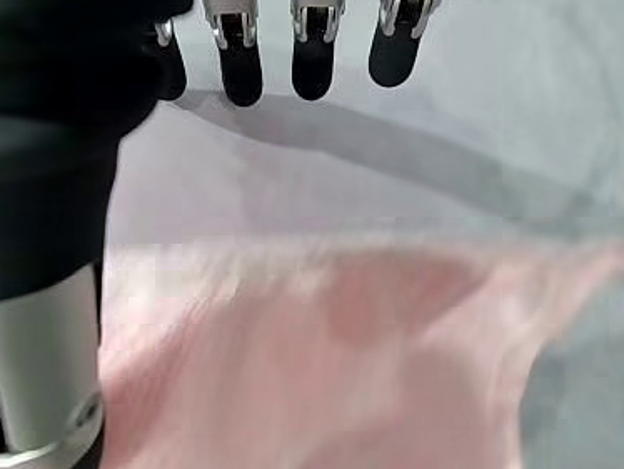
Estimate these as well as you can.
- Checking: how far is the spot at (82,179) from my camera right now?
A. 2.5 inches
B. 3.7 inches
C. 5.3 inches
- A
- What's the distance from my viewpoint to the spot at (42,221)?
A. 9.0 inches
B. 1.3 inches
C. 4.7 inches
D. 2.4 inches
- D
- What's the range from the camera to the spot at (75,404)?
A. 6.1 inches
B. 11.4 inches
C. 1.8 inches
D. 3.3 inches
- D
- Depth of the spot at (20,277) from the viewer?
A. 3.8 inches
B. 5.6 inches
C. 2.5 inches
- C
